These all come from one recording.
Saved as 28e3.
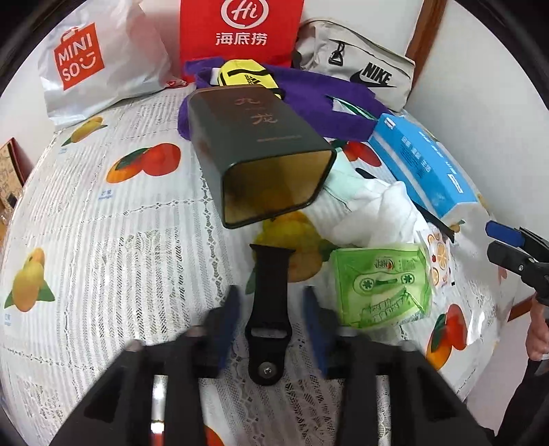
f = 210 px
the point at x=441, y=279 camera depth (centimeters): 14.2
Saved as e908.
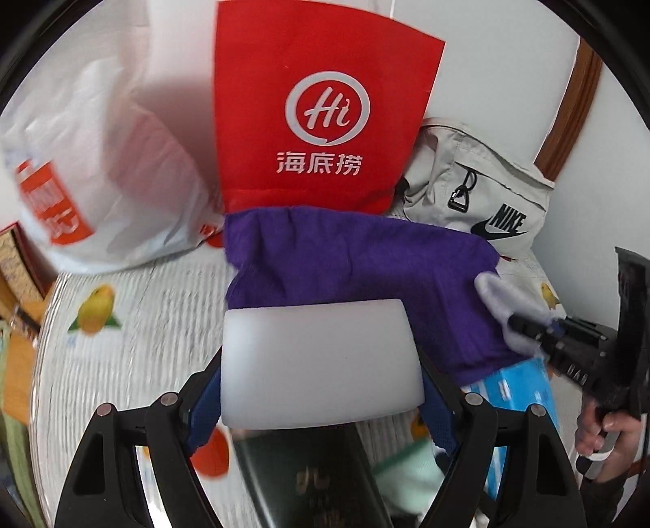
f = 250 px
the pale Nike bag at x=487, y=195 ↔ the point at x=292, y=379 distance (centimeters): 36.2
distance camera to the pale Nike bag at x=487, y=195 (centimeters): 28.8
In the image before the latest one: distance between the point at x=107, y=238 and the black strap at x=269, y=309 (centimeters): 13.6
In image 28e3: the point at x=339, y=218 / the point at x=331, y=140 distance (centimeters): 13.0
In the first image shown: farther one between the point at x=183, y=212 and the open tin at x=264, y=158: point at x=183, y=212
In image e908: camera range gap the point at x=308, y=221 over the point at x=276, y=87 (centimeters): 10.9
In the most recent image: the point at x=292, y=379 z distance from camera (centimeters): 8.9
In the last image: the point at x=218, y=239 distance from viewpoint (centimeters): 28.6
